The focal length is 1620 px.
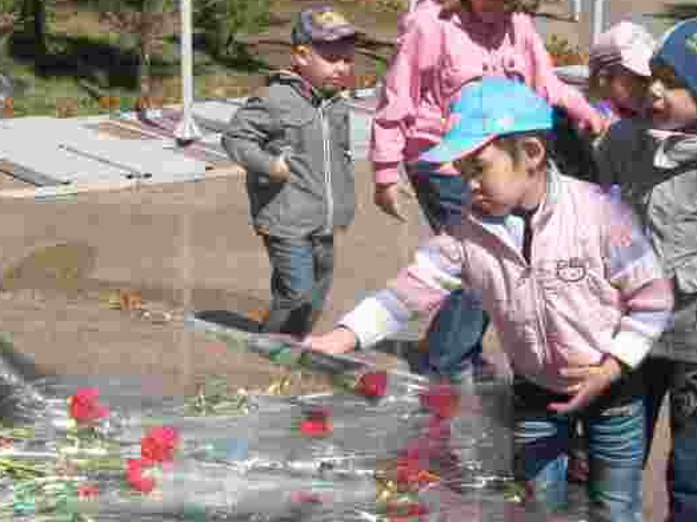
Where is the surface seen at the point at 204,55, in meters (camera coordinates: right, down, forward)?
(-1.28, -1.83, 14.36)

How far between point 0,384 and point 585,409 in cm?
124

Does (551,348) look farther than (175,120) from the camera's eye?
No

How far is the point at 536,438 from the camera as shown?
3483 millimetres

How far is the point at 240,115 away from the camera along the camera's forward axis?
502 centimetres

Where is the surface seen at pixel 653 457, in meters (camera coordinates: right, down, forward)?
(0.86, 0.55, 4.60)

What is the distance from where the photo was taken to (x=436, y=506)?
10.0 feet

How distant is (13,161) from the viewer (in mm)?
8802

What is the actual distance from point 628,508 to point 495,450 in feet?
1.24

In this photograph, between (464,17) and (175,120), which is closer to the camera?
(464,17)

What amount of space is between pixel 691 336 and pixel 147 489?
123 cm

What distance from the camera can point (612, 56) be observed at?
12.6 ft

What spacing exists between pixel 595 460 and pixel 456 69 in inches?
68.2

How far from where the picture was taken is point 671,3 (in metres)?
21.8

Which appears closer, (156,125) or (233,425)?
(233,425)

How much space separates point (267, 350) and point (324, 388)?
0.60ft

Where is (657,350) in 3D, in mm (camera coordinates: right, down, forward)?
(665, 194, 3512)

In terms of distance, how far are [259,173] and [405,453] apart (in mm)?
1854

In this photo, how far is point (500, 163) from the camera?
3143 millimetres

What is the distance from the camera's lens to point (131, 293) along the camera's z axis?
18.6 feet

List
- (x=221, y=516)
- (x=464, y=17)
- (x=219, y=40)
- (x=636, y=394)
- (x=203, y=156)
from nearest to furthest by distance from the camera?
(x=221, y=516) → (x=636, y=394) → (x=464, y=17) → (x=203, y=156) → (x=219, y=40)

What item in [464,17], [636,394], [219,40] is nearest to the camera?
[636,394]

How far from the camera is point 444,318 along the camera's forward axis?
4.89 m
